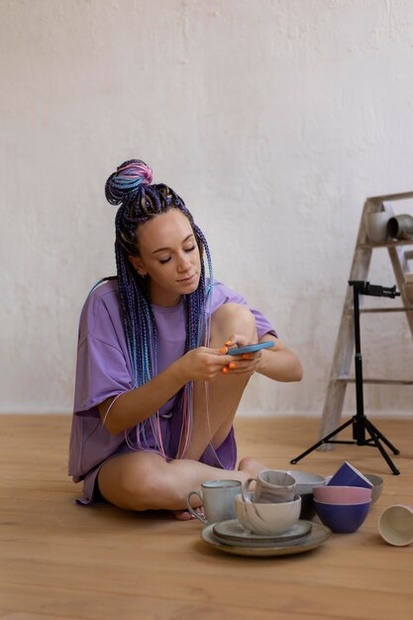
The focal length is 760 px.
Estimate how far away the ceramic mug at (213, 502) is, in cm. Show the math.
Edges: (186, 501), (235, 501)
Physical size ≈ 10.8 cm
Size in pixels = 235 - 186 = 49 px
Distance = focal length · physical size / size in pixels = 760 · 10.8 / 49 = 167.5 cm
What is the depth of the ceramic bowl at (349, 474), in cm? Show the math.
Edges: (326, 482), (372, 486)
Physical size ≈ 10.6 cm
Size in pixels = √((372 - 326)² + (486 - 482)²) = 46 px
Distance = focal length · physical size / size in pixels = 760 · 10.6 / 46 = 175.1 cm
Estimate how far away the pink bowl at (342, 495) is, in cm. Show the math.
Edges: (313, 494), (371, 496)
Physical size ≈ 12.8 cm
Size in pixels = √((371 - 313)² + (496 - 494)²) = 58 px
Distance = focal length · physical size / size in pixels = 760 · 12.8 / 58 = 167.7 cm
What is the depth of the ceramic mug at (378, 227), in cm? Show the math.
Edges: (379, 211), (378, 244)
Physical size ≈ 13.5 cm
Size in pixels = √((379 - 378)² + (244 - 211)²) = 33 px
Distance = focal length · physical size / size in pixels = 760 · 13.5 / 33 = 310.9 cm
